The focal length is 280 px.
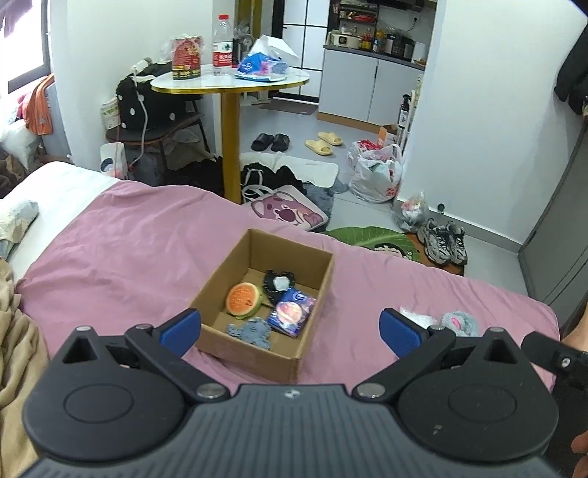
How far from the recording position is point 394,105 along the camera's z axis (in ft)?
6.829

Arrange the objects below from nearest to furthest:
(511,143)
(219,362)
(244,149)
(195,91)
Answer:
1. (219,362)
2. (195,91)
3. (511,143)
4. (244,149)

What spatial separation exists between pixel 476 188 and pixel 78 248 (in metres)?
1.680

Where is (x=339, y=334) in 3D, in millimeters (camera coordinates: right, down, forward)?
(77, 141, 418)

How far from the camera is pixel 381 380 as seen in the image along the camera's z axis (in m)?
0.065

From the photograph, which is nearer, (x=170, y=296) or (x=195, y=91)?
(x=170, y=296)

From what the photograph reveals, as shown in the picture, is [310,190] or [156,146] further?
[310,190]

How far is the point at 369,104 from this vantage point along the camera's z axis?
2.173 m

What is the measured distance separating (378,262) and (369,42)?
2.487 meters

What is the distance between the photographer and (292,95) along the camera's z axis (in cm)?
281.1

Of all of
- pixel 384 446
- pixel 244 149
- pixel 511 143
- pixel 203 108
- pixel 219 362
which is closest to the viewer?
pixel 384 446

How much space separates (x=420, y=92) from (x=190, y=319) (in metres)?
1.526

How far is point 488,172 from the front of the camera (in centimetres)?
111.6

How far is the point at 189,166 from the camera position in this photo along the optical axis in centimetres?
134.1

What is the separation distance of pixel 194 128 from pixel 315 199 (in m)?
0.835

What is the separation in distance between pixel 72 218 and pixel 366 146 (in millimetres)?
1687

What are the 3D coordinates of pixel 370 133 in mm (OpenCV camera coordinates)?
(726, -1026, 2275)

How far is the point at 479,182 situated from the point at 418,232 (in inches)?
18.11

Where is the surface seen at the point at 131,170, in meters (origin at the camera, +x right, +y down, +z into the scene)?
(-0.802, -0.381, 1.170)

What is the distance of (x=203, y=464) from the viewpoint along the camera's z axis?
0.120 feet

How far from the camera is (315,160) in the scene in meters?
1.798

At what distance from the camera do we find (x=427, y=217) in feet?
4.165

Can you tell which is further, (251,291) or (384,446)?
(251,291)
